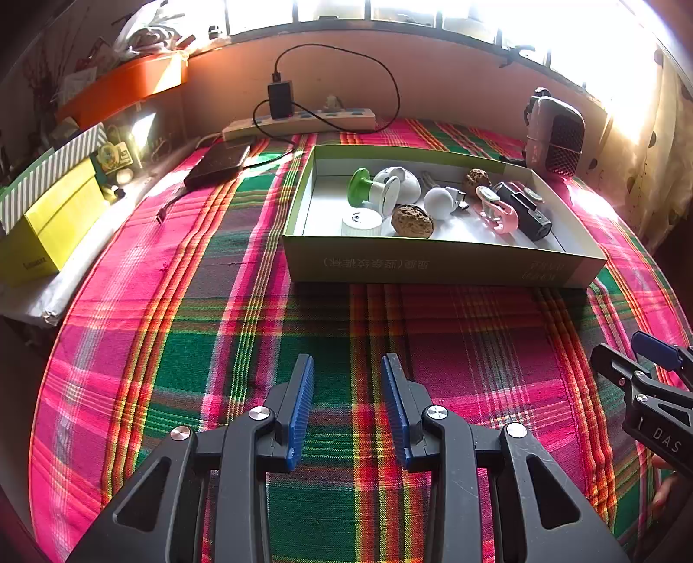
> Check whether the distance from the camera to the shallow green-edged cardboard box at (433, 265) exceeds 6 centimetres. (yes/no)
Yes
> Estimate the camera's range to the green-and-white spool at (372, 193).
18.2 centimetres
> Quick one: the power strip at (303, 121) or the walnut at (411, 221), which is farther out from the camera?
The power strip
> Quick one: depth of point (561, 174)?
28.0 centimetres
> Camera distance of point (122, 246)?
19.7 centimetres
